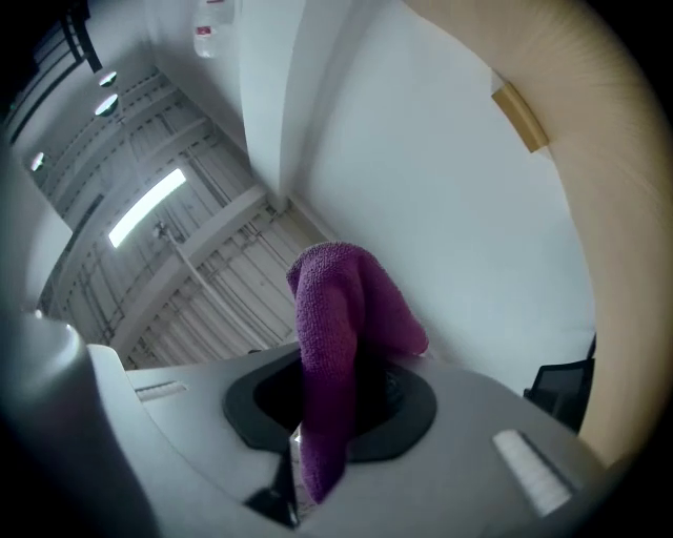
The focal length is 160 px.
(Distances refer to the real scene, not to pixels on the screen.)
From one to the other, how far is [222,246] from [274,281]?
2.592ft

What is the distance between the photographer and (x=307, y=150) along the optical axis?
44.40 inches

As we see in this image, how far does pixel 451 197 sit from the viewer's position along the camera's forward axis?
2.290ft

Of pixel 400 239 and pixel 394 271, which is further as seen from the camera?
pixel 394 271

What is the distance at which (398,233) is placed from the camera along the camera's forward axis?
1173 millimetres

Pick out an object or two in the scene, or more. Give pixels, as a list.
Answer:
- cloth (337, 335)

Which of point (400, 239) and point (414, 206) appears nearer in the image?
point (414, 206)

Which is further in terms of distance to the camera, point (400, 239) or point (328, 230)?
point (328, 230)

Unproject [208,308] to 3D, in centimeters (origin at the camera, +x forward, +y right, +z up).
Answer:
(158.9, -148.3, -54.7)

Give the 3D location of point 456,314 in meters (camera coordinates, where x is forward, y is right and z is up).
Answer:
(1.298, 1.209, -0.510)

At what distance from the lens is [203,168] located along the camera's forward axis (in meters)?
1.735

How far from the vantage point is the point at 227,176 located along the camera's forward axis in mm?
1845

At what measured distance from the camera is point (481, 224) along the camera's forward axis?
2.184 feet

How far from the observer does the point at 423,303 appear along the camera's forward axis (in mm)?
1577

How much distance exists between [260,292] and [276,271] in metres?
0.319

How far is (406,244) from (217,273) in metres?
2.047

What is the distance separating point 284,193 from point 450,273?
5.655ft

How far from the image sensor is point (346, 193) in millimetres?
1230
